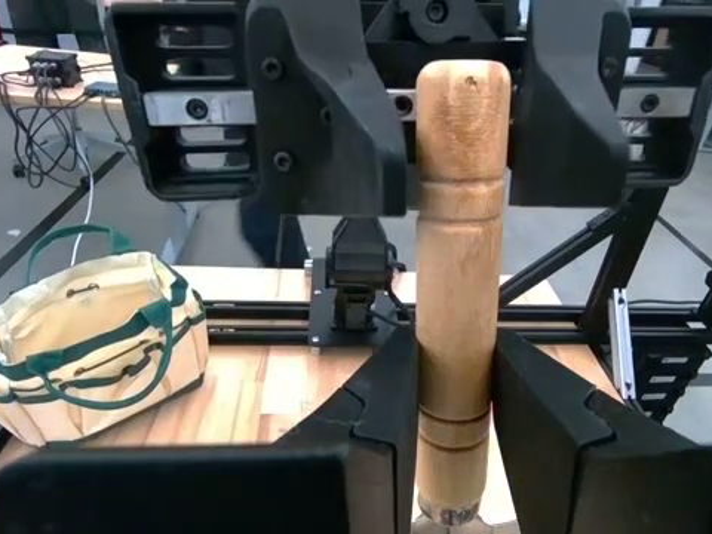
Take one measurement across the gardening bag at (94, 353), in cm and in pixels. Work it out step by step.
Actual span ≈ 17.7 cm
Edge pixels: (17, 291), (158, 404)
Span in the image = √((158 - 17)² + (404 - 291)²) = 181 px
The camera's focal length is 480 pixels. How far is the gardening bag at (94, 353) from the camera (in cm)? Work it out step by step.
Depth = focal length × actual span / span in the image = 480 × 17.7 / 181 = 46.9 cm
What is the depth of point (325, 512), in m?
0.037
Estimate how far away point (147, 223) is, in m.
2.452
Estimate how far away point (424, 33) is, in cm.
14.7
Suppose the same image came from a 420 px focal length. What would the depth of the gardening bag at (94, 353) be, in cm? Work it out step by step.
Depth = focal length × actual span / span in the image = 420 × 17.7 / 181 = 41.1 cm
